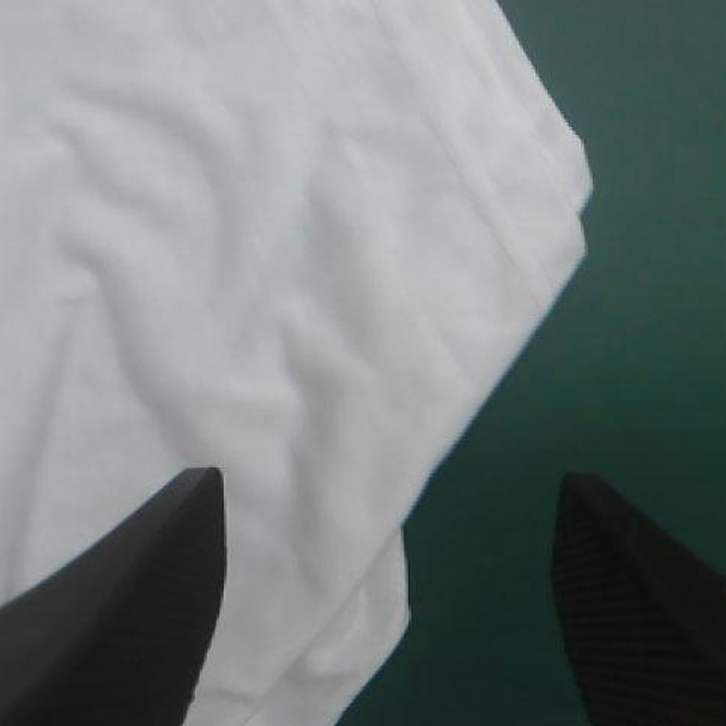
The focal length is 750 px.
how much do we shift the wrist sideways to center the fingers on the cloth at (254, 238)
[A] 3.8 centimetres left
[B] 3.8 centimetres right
A
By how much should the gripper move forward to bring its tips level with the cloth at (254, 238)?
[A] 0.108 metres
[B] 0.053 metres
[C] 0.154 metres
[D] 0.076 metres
A
